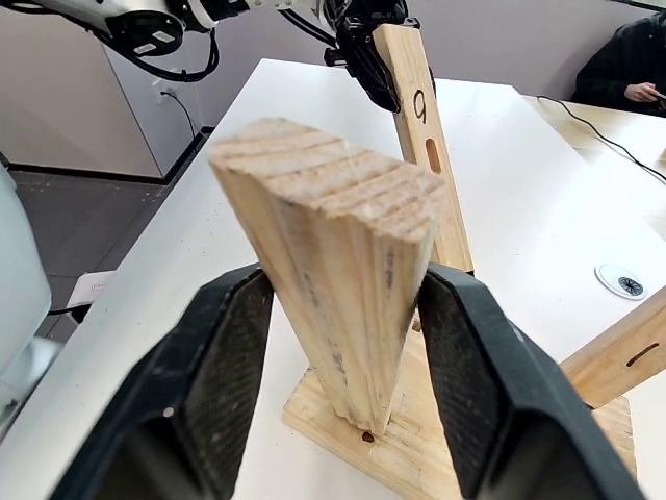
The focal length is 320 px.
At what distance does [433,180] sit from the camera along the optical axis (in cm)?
7.3

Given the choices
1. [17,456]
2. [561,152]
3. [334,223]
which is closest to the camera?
[334,223]

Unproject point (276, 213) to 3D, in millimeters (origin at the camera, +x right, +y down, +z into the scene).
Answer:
(-14, -10, 68)

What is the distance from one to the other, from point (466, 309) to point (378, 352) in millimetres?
40

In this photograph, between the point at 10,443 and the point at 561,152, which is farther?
the point at 561,152

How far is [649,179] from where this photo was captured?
60.5cm

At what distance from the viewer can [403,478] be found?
0.203 metres

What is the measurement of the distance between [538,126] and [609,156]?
0.154m

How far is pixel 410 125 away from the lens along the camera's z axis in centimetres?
25.3

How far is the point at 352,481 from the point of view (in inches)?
8.21

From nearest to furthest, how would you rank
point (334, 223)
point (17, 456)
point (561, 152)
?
point (334, 223), point (17, 456), point (561, 152)

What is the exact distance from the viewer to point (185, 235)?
36.6cm

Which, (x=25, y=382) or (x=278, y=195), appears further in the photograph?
(x=25, y=382)

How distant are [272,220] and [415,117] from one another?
22.5cm

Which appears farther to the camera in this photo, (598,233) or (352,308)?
(598,233)

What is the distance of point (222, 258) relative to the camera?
1.135ft

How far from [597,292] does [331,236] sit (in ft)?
1.382

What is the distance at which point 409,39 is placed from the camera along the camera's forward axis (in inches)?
9.60

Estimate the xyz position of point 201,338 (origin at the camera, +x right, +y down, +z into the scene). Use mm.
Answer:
(-27, 15, 61)

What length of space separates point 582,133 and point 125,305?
94.3cm

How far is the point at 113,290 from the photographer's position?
306 mm

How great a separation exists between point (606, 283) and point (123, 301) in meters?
0.522

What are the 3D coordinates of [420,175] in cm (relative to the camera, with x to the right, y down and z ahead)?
(1.9, -1.9, 7.3)
